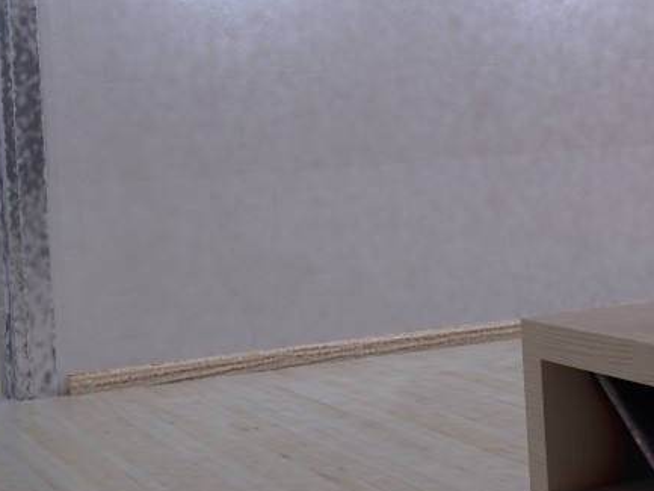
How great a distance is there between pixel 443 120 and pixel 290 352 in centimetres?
73

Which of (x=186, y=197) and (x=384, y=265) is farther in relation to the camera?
(x=384, y=265)

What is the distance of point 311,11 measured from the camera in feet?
10.9

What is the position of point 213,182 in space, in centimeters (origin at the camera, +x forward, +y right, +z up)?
(323, -27, 15)

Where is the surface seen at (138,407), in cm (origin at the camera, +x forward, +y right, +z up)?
(294, -41, -35)

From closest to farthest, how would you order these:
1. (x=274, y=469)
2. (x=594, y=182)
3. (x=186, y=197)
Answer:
1. (x=274, y=469)
2. (x=186, y=197)
3. (x=594, y=182)

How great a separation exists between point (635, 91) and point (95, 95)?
1.55m

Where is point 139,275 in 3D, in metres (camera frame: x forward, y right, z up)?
(3.16, -0.44, -0.07)

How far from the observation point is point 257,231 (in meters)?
3.30

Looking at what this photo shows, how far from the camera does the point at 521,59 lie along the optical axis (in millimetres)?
3619

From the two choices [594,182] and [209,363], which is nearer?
[209,363]

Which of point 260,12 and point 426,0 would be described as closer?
point 260,12

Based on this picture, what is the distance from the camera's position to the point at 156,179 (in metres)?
3.17

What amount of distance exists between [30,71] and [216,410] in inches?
34.3

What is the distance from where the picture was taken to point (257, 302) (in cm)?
331

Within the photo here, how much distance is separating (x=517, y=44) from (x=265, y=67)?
29.1 inches

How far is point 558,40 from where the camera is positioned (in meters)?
3.67

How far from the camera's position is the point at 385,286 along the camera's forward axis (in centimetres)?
347

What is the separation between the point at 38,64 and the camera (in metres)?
3.01

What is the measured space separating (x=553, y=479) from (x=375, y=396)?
3.26 feet

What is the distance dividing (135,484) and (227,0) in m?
1.35

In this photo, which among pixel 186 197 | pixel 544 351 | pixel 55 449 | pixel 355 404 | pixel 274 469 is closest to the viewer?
pixel 544 351

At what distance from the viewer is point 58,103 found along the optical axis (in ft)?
9.98
